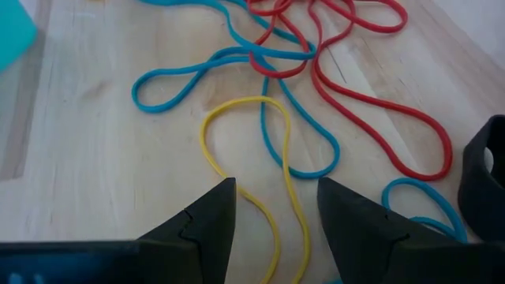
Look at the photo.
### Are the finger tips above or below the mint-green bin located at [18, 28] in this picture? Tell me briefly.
In the picture, the finger tips are below the mint-green bin located at [18, 28].

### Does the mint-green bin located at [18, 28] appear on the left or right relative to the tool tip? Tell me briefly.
Left, as far as I can tell.

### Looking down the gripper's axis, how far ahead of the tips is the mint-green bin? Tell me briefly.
Roughly 64 mm ahead of the tips.

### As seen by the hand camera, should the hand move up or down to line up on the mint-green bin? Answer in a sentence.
That's a move up.

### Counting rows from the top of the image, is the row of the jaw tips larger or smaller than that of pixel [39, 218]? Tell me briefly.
The row number is smaller for the jaw tips.

